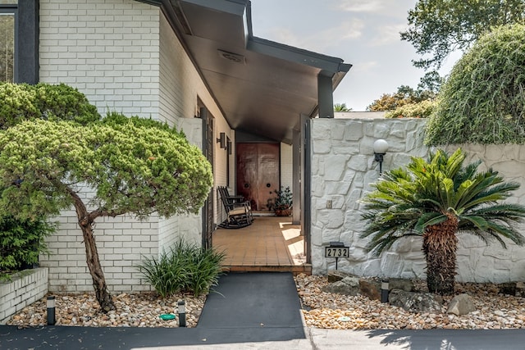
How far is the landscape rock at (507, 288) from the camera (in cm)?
446.1
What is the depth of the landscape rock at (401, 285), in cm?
441.8
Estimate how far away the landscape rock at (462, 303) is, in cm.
373.9
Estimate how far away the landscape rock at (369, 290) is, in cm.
424.2
